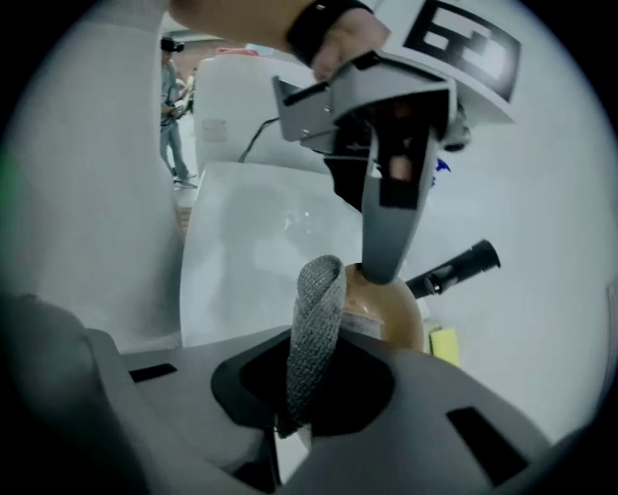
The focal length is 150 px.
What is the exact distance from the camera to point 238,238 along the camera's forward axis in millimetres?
215

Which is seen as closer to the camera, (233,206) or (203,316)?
(203,316)

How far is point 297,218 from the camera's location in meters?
0.275

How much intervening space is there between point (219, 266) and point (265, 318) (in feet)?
0.324

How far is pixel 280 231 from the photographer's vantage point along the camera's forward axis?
0.250m

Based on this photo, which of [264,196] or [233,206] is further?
[264,196]

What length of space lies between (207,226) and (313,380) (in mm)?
240

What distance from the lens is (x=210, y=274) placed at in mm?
182

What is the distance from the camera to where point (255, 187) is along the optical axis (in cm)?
26.4

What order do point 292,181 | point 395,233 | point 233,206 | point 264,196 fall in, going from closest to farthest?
point 395,233 < point 233,206 < point 264,196 < point 292,181

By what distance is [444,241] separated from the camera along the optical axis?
241mm

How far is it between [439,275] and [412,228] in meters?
0.103

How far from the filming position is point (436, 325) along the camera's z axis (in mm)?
215

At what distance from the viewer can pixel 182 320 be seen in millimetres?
147

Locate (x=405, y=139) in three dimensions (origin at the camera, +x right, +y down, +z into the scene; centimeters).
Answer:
(5.2, -5.9, 5.9)

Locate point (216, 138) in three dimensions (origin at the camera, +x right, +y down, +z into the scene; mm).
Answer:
(-221, -266, 264)

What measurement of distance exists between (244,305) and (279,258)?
87mm

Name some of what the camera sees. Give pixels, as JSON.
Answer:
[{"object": "cloth", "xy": [313, 309]}]
